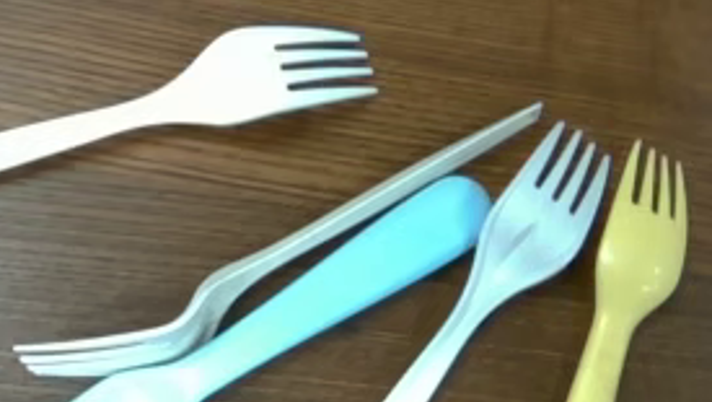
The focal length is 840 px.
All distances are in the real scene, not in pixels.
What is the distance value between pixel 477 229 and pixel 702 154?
0.082 m

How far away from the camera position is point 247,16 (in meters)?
0.261

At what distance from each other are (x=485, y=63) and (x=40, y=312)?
154mm

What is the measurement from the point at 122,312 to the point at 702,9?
0.692ft

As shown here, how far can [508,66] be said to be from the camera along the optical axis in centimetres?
27.0

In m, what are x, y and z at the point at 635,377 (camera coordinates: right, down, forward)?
(0.083, 0.052, 0.251)

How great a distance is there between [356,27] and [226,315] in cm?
9.8

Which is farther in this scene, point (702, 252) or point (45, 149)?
point (702, 252)

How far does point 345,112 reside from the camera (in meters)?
0.258

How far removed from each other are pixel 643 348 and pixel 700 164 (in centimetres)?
6.3

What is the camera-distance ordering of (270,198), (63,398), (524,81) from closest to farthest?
(63,398) → (270,198) → (524,81)

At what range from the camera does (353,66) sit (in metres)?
0.259

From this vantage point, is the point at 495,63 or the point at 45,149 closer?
the point at 45,149

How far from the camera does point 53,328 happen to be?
230 millimetres

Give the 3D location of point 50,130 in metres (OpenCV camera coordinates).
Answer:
(-0.088, -0.020, 0.240)

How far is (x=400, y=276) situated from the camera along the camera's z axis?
0.792ft

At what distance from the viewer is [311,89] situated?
244 millimetres

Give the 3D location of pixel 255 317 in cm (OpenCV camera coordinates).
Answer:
(-2.8, 3.2, 23.2)

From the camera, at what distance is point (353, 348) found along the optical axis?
24.1 centimetres

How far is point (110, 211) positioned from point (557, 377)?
139 millimetres

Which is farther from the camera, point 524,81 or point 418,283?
point 524,81

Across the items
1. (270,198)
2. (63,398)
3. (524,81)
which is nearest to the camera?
(63,398)

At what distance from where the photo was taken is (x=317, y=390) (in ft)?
0.776
